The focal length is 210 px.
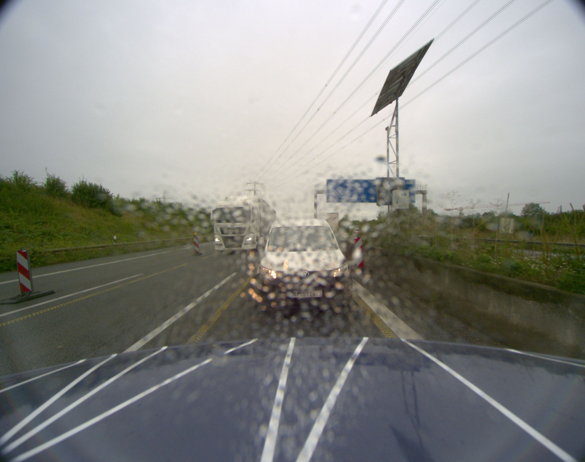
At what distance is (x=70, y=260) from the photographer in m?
12.0

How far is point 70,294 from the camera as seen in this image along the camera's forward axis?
19.8 ft

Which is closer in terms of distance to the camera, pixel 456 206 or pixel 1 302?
pixel 456 206

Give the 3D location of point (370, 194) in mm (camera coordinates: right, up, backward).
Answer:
(14156, 6586, -38500)

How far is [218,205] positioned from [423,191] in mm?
38484

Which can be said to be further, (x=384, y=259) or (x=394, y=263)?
(x=384, y=259)

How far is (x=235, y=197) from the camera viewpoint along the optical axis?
15115 mm

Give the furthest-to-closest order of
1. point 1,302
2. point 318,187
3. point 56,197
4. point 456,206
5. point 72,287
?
point 318,187 > point 56,197 > point 72,287 > point 1,302 > point 456,206

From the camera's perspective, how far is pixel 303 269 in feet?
12.3

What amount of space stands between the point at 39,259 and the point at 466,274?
57.1ft

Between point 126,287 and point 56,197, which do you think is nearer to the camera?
point 126,287

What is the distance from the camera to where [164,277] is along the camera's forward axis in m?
7.93

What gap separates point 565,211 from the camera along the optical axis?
245 ft

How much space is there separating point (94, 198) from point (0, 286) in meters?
22.1

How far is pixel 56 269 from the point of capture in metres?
10.5

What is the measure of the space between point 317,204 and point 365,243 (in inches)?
1194

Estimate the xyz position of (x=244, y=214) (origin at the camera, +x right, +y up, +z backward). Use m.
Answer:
(-3.35, 1.19, -15.16)

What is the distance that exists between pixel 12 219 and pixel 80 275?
12212 millimetres

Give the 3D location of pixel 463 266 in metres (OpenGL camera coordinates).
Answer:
(3.38, -0.70, -4.20)

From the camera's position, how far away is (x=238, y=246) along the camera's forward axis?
13.2 meters

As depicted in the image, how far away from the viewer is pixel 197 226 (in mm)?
42262

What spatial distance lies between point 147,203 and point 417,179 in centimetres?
4707

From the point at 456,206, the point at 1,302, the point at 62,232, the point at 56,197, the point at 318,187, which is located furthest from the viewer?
the point at 318,187
